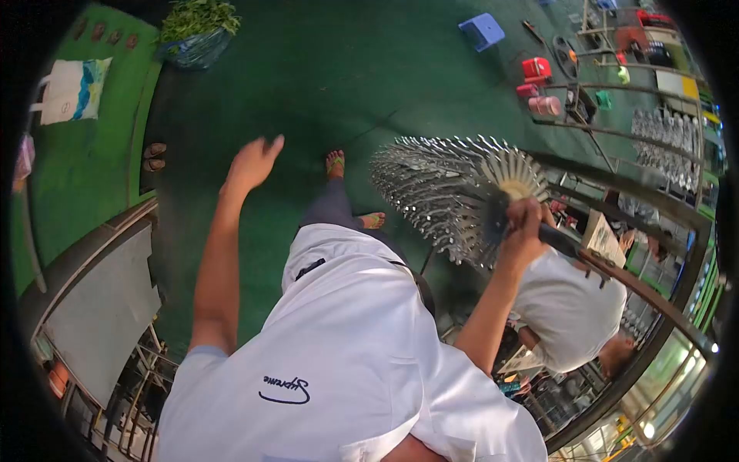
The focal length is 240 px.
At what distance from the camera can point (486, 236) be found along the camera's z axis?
1.202 feet

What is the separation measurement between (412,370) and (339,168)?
1234 mm

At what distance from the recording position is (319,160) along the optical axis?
1306 mm

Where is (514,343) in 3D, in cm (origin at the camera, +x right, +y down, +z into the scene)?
(95.8, 78.2, 126.0)

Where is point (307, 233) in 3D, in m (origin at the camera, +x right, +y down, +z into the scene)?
(-0.139, 0.009, 0.488)

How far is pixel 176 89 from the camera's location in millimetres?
875

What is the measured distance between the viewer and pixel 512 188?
0.340m

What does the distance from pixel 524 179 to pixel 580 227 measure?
2.172m

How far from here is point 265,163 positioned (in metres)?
0.397

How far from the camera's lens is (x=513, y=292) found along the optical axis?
32.1cm

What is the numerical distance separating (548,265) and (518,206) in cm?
73.7

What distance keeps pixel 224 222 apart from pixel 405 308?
30.1 centimetres

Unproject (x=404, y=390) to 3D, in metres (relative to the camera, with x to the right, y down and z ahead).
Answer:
(0.026, 0.133, 0.162)

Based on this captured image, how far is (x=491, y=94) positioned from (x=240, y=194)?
1.776 m

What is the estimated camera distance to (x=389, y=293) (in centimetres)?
31.9

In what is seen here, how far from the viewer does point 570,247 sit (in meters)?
0.209

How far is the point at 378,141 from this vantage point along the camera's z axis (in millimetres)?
1372
